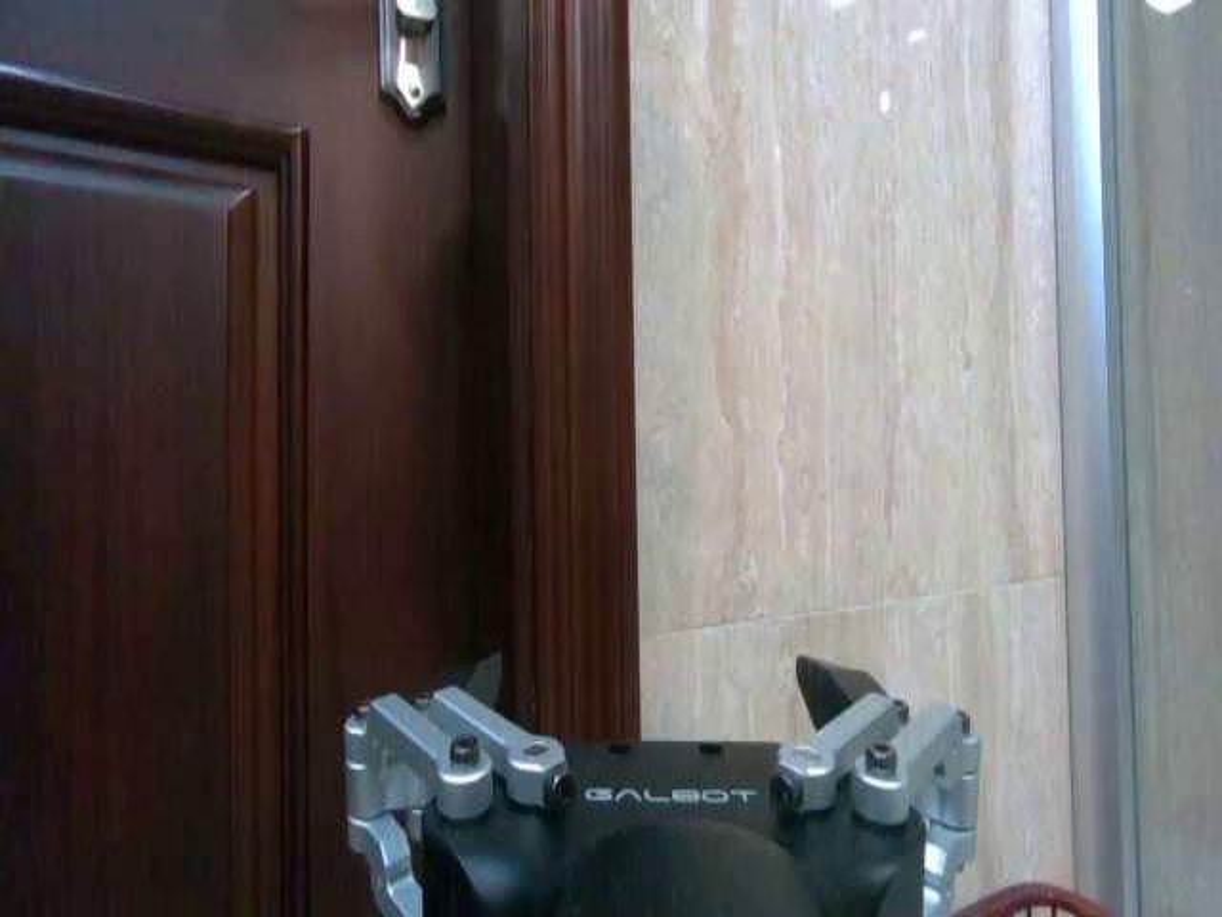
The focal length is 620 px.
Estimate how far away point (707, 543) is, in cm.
45.2
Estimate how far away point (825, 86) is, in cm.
51.7
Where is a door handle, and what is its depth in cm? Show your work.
Position in the image: (401, 81)
Opposite edges: (380, 62), (442, 62)
Size in the image = 442 - 380 = 62 px
True size ≈ 4.4 cm
Depth = focal length × true size / size in the image = 620 × 4.4 / 62 = 44.0 cm
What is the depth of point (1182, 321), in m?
0.581
